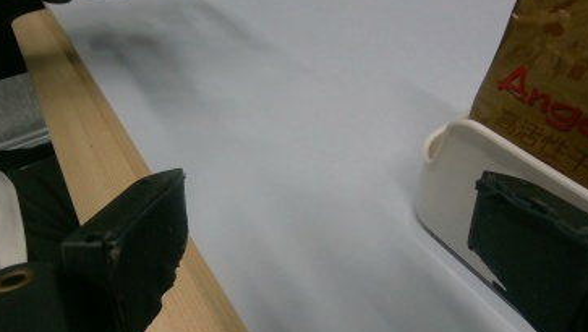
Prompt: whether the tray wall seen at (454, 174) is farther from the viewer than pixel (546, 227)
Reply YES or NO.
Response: YES

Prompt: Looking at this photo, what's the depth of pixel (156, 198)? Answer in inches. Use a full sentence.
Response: The z-distance from the camera to pixel (156, 198) is 3.0 in.

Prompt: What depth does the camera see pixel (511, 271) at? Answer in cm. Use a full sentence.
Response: Pixel (511, 271) has a depth from the camera of 7.9 cm.

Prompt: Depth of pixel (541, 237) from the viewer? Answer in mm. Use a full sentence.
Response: The distance from the camera to pixel (541, 237) is 70 mm.

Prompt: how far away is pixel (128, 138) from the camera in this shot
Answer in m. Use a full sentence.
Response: Measured from the camera, pixel (128, 138) is 0.273 m away.

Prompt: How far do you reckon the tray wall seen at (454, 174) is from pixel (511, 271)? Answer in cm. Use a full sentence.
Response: A straight line from the tray wall seen at (454, 174) to pixel (511, 271) would be 8.6 cm long.

